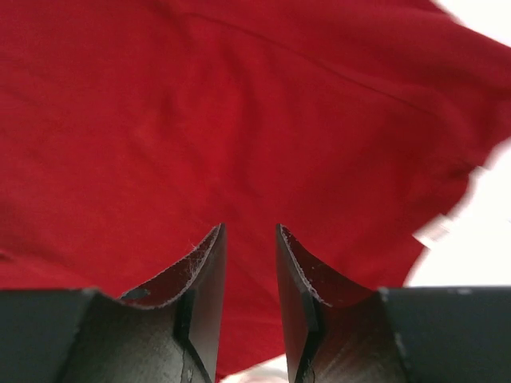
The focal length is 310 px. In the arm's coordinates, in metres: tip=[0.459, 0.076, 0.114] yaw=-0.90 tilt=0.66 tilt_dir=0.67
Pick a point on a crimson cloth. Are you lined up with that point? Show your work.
Crimson cloth: pixel (160, 120)
Where the gripper would land if lowered vertically: (250, 193)
Gap right in the picture ≈ -0.065 m
Gap up in the picture ≈ 0.057 m
Picture right, in the arm's axes = (cos(yaw), sin(yaw)) = (cos(-0.90), sin(-0.90)) = (0.622, -0.783)
Picture up, in the arm's axes = (-sin(yaw), cos(yaw)) = (0.783, 0.622)
Move = gap right × picture right + gap up × picture up = -0.065 × (0.622, -0.783) + 0.057 × (0.783, 0.622) = (0.004, 0.086) m
New position = tip + move = (0.459, 0.076) + (0.004, 0.086) = (0.463, 0.162) m
Distance to move = √(0.004² + 0.086²) = 0.086 m
Lined up (within 0.02 m)? 0.086 ≥ 0.02, so no
